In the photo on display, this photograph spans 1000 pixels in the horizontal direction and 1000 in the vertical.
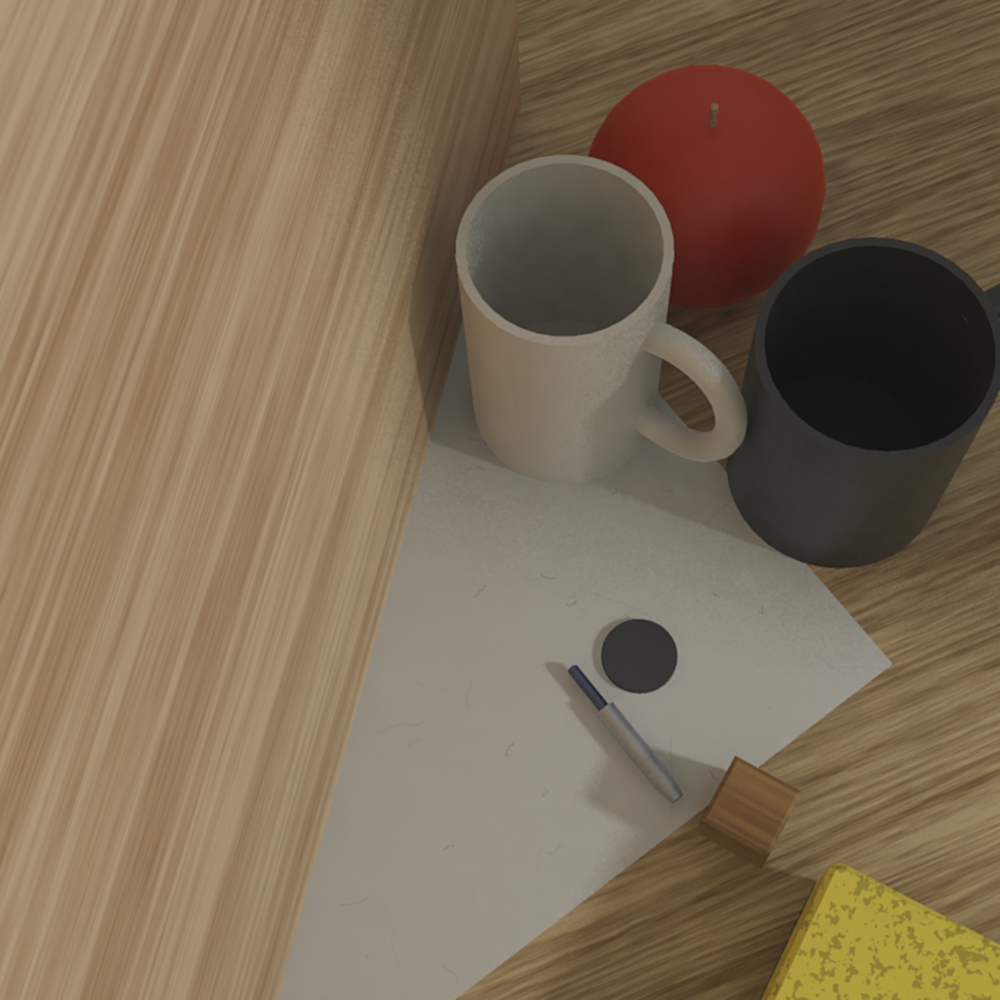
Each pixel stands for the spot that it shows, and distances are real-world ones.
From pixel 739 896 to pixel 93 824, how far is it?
28.0 centimetres

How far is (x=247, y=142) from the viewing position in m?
0.327

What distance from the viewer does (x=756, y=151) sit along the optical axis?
1.833 ft

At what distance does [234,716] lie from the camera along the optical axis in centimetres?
40.8

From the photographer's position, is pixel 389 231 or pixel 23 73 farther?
pixel 389 231

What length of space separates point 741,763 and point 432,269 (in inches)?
7.26

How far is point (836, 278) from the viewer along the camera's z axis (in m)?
0.539

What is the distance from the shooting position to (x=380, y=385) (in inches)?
19.68

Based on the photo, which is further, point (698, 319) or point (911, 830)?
point (698, 319)

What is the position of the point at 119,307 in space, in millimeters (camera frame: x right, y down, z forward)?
(-62, -31, 278)

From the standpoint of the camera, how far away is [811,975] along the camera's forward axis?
498mm

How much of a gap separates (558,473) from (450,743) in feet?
0.328

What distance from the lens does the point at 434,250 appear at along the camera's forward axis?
1.774 ft

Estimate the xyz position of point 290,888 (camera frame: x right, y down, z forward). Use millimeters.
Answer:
(-64, 118, 520)

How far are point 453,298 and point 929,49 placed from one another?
0.722 feet

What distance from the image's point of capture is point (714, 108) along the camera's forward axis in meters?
0.551

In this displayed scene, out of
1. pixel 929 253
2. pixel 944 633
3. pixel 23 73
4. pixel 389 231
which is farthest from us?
pixel 944 633

